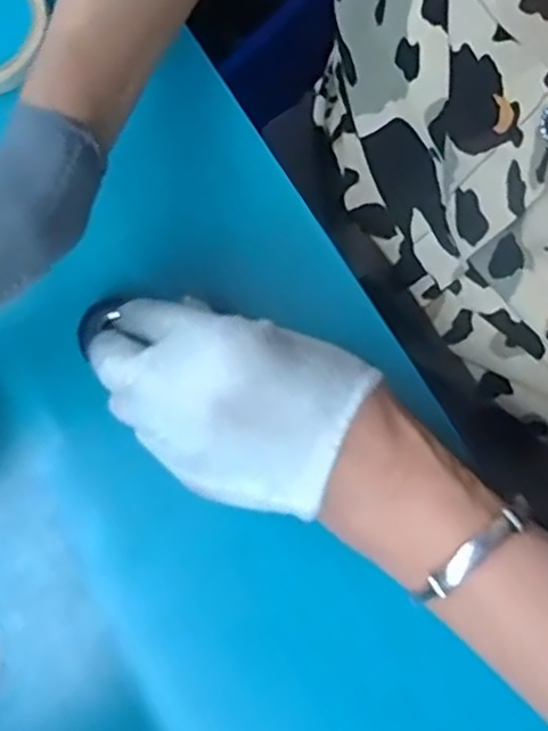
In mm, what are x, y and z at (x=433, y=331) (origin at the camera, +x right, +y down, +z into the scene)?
(95, -20, 466)

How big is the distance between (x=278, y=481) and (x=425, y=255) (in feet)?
0.461

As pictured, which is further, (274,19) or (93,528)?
(274,19)

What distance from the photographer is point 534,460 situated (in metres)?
0.484

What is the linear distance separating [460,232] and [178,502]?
193 mm

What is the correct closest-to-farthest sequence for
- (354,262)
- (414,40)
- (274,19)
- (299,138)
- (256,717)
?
(414,40)
(256,717)
(354,262)
(299,138)
(274,19)

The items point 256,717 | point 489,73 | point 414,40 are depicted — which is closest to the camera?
point 489,73

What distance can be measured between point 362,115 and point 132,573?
249mm

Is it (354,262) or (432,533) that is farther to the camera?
(354,262)

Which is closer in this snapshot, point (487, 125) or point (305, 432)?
point (487, 125)

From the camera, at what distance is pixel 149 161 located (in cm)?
43.5

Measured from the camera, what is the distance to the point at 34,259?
328mm

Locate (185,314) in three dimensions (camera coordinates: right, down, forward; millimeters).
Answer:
(-39, -23, 348)

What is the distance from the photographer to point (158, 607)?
40.5 cm

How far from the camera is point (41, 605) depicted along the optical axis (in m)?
0.410

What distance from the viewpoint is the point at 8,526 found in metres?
0.415

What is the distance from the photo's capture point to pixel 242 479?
1.128 feet

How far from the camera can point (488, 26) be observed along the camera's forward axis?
257 millimetres

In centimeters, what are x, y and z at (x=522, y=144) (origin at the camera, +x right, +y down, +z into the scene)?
(9.5, -8.4, 28.7)

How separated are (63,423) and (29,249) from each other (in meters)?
0.120

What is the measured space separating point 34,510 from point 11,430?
1.73 inches

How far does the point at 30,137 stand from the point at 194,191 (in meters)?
0.128

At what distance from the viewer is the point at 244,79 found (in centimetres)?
86.7
